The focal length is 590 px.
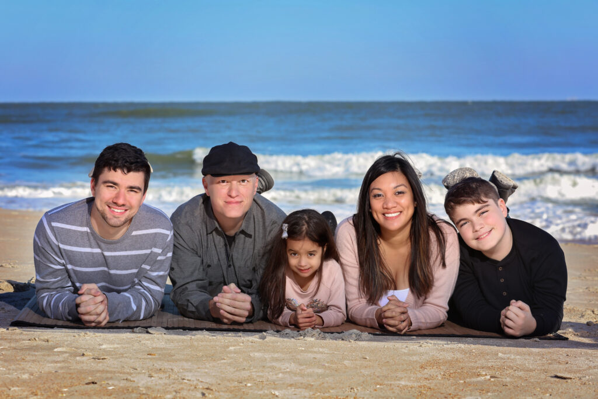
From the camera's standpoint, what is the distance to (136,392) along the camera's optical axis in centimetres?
234

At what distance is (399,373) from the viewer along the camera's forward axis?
2771 millimetres

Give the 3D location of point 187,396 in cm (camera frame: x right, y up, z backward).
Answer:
(-43, -77, -232)

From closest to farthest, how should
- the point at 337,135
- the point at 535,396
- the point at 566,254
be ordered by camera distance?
the point at 535,396, the point at 566,254, the point at 337,135

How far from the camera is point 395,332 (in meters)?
3.85

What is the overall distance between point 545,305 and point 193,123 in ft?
88.9

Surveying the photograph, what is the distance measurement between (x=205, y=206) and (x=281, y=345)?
1.38 m

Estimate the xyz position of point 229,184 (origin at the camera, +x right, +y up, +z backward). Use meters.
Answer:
(-0.46, 0.10, -3.98)

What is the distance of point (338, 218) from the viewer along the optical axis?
9.73m

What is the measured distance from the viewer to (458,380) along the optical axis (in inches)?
106

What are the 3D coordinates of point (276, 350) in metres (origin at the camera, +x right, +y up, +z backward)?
(-0.12, -0.80, -3.12)

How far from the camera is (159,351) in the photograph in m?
2.98

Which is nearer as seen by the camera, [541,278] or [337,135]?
[541,278]

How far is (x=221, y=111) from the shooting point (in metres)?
38.5

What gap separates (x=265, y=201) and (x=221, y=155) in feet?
1.85

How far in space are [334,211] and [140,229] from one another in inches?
275

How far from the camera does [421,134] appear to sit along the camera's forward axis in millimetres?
25953

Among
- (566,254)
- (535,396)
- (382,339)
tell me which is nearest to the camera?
(535,396)

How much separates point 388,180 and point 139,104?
63561mm

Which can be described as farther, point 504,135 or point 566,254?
point 504,135

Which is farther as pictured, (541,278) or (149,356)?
(541,278)

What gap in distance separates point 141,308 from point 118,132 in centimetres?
2318

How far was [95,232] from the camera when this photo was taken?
12.3 ft
